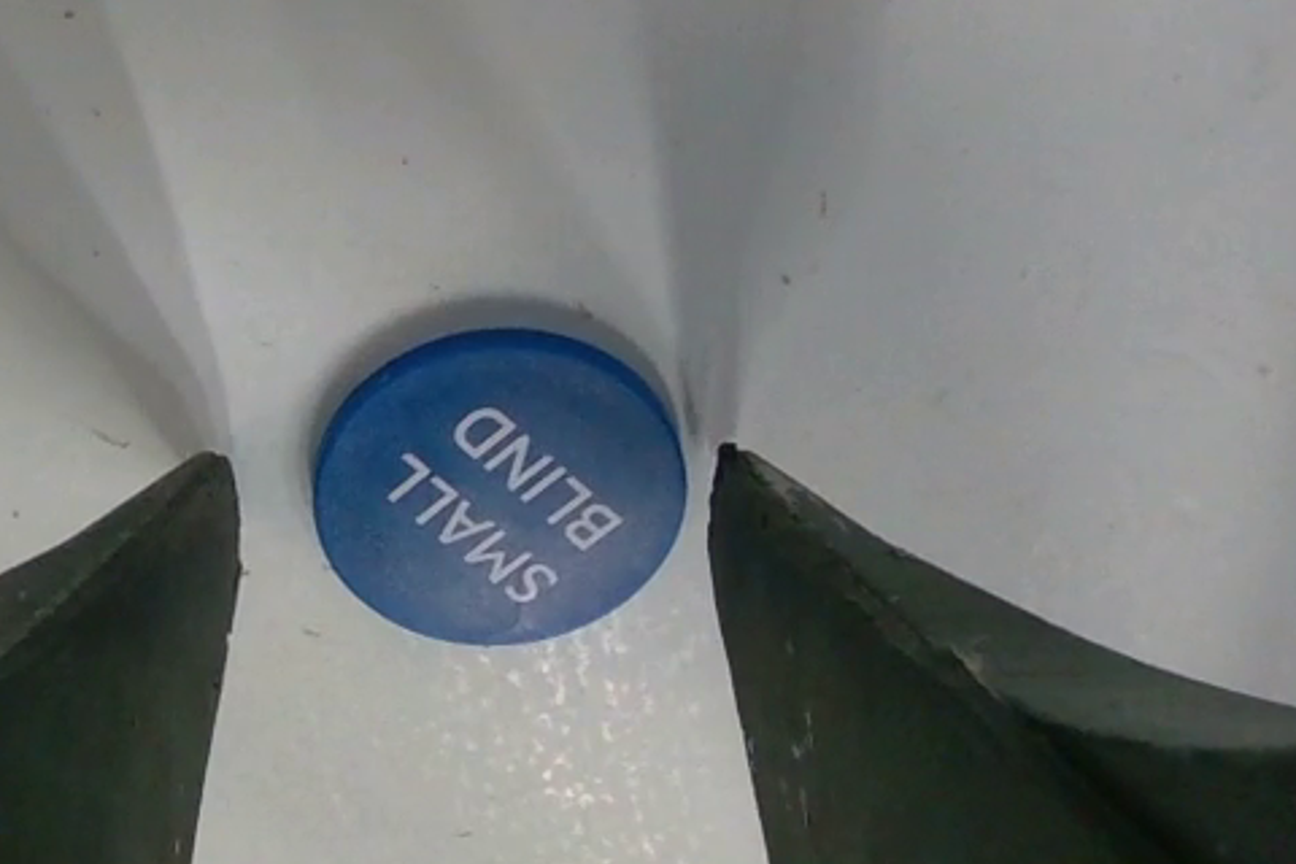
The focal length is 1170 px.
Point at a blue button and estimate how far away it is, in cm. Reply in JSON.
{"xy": [503, 484], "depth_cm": 14.8}
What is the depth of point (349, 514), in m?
0.149
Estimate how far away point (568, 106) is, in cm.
13.0
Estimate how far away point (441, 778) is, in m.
0.181
